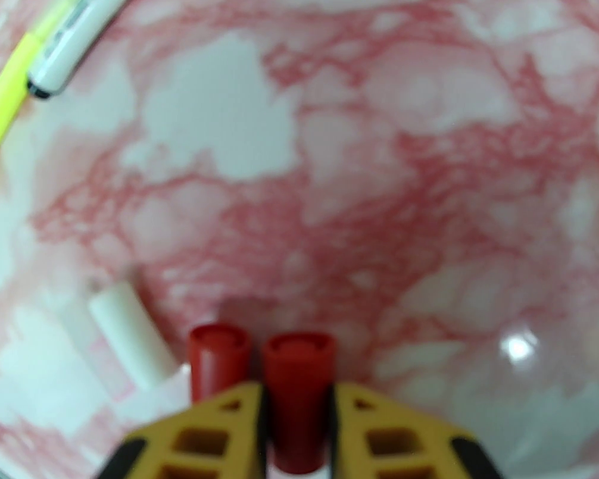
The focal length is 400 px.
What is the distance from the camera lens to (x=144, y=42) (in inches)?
4.10

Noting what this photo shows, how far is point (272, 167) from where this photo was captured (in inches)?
3.83

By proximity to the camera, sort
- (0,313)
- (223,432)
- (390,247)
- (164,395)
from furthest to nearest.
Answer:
(0,313), (164,395), (390,247), (223,432)

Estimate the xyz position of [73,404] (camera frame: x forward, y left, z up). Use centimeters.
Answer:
(13.4, 9.4, -7.1)

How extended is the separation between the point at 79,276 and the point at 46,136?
54 millimetres

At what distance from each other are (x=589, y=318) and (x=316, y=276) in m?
0.074

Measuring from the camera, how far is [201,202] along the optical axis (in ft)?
0.341

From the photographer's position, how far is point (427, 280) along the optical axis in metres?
0.090

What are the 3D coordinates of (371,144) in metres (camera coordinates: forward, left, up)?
(0.090, -0.017, 0.022)

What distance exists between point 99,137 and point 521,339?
0.444 feet

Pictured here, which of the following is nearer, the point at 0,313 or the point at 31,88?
the point at 31,88

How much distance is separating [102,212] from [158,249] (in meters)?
0.025

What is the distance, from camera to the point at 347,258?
0.095 meters

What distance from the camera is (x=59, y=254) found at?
12.4cm

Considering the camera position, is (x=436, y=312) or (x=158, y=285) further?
(x=158, y=285)

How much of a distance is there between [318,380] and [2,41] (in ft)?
0.647

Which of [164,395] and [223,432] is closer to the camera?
[223,432]

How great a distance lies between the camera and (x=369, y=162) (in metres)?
0.091

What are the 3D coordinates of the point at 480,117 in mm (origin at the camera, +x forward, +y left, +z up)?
(82, -42, 28)

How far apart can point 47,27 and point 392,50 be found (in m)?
0.118

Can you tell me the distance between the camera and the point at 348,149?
0.092 m

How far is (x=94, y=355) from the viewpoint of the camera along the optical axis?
0.125 m

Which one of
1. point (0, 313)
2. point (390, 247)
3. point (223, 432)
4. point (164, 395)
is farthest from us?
point (0, 313)
